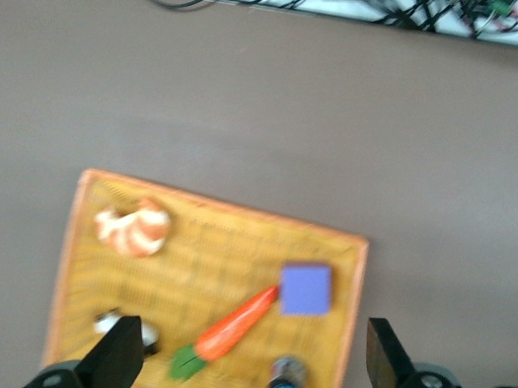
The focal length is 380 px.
the yellow woven tray at x=226, y=251 lateral side vs the fingertips ... left
fingertips → the croissant at x=135, y=235 ... 40.6 cm
forward gap from the fingertips along the tool axis to the yellow woven tray at x=226, y=251 ... 39.6 cm
